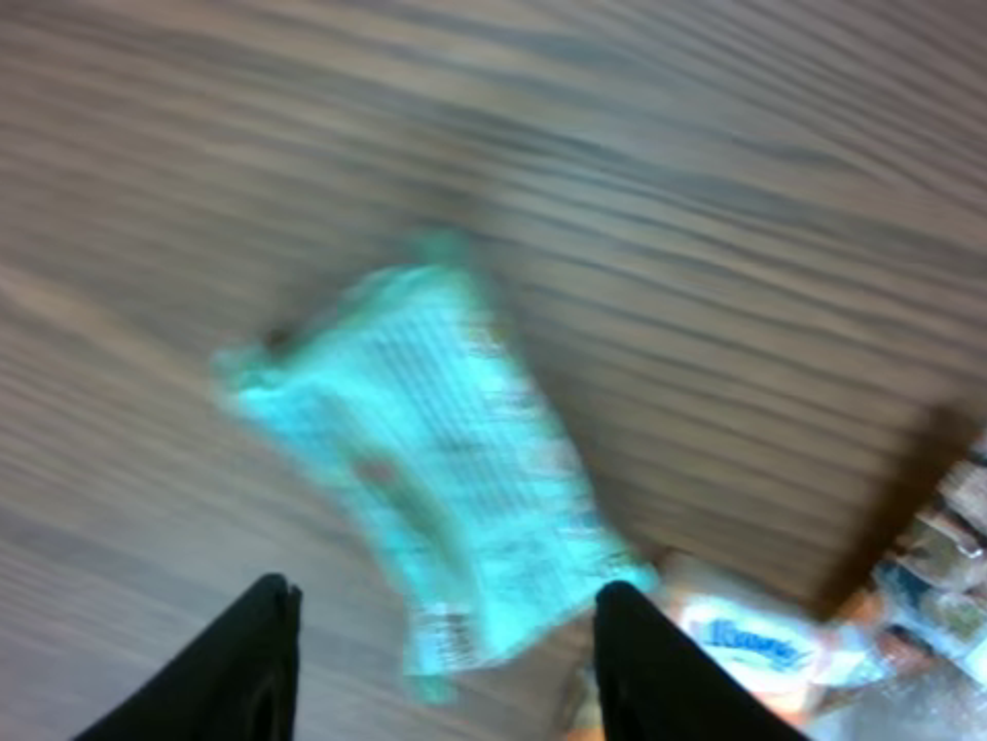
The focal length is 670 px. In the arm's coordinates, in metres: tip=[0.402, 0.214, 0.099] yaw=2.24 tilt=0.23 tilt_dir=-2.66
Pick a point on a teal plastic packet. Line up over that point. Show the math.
Teal plastic packet: at (397, 402)
Where the gripper would land: (452, 448)
Error right in the image ≈ -0.013 m
Error up in the image ≈ 0.012 m
Image right, in the arm's axes = (cos(yaw), sin(yaw)) = (cos(2.24), sin(2.24)) = (-0.620, 0.784)
Image up, in the arm's axes = (-sin(yaw), cos(yaw)) = (-0.784, -0.620)
Move = error right * image right + error up * image up = -0.013 * (-0.620, 0.784) + 0.012 * (-0.784, -0.620) = (-0.001, -0.018) m
Goal = tip + move = (0.402, 0.214) + (-0.001, -0.018) = (0.401, 0.196) m
Distance to move = sqrt((-0.001)^2 + (-0.018)^2) = 0.018 m
Lined up already (within 0.02 m)? 0.018 < 0.02, so yes
